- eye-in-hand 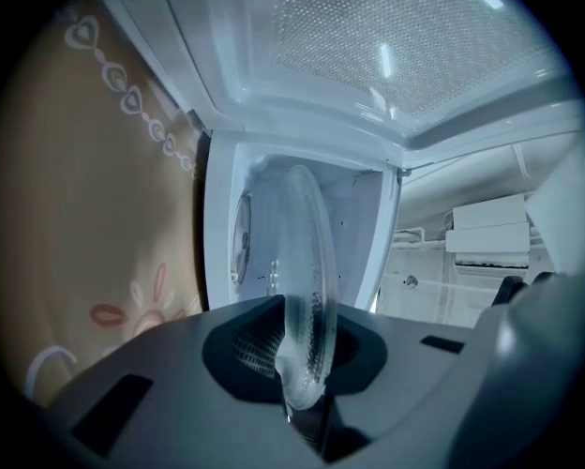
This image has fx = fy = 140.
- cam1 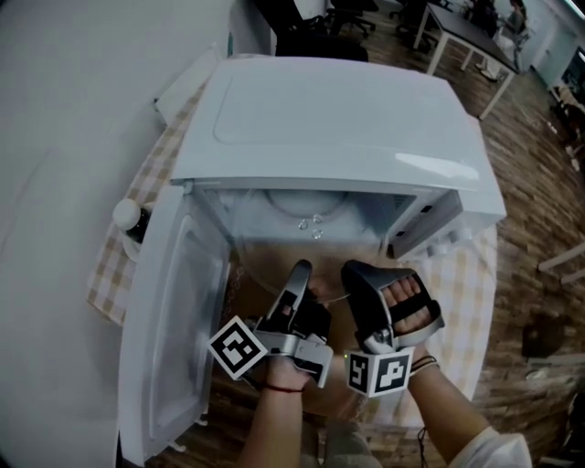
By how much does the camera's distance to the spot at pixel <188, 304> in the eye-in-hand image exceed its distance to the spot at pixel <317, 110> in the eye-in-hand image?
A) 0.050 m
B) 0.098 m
A
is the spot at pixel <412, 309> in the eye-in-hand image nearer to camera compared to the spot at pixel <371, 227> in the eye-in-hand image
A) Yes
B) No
B
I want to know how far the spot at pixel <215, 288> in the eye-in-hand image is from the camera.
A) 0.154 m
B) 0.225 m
A
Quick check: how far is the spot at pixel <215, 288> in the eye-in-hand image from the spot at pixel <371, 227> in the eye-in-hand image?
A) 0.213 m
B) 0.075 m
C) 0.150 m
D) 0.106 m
A
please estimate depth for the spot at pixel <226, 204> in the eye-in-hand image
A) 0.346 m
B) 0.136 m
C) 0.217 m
B
